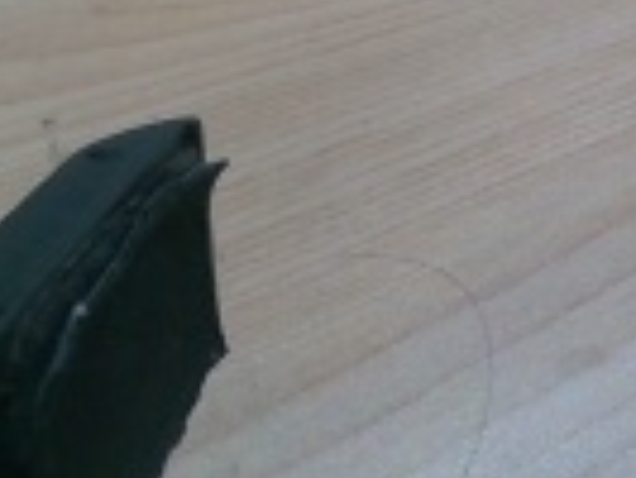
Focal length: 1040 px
(1) Can you tell how far the point at column 188, row 360 is from the camera (cm)? Number only.
Solution: 9.7
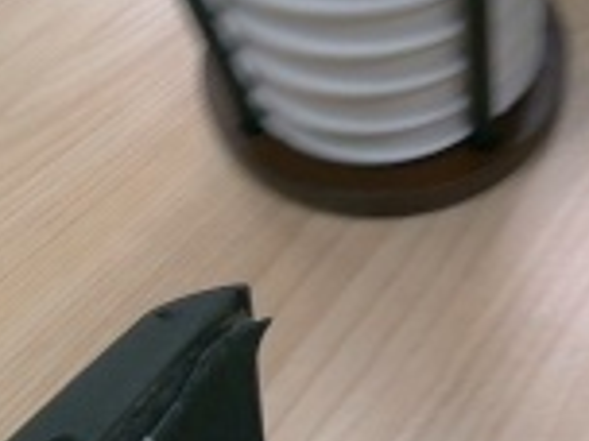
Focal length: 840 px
(2) Can you tell how far the point at column 366, row 187 is from the camera (cm)? Number only.
Solution: 22.1
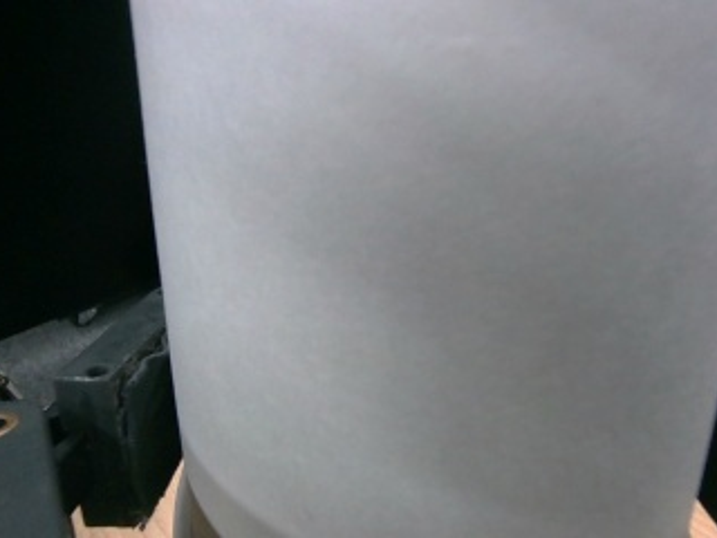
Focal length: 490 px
(3) Can you tell how far the point at column 601, row 362 is from the camera (cm)? Number only.
Solution: 4.8
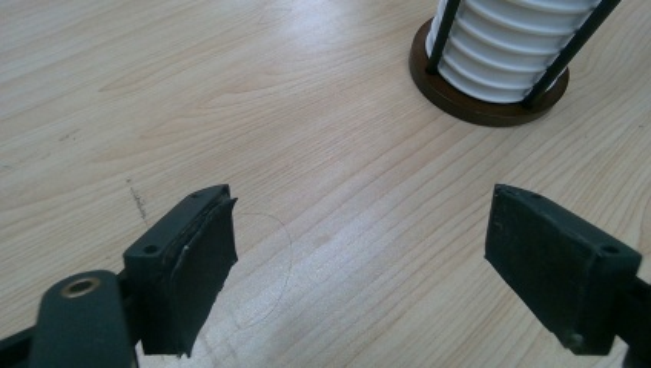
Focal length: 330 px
(4) Can you tell how far the point at column 559, row 193 is from the camera (cm)? Number only.
Solution: 19.0
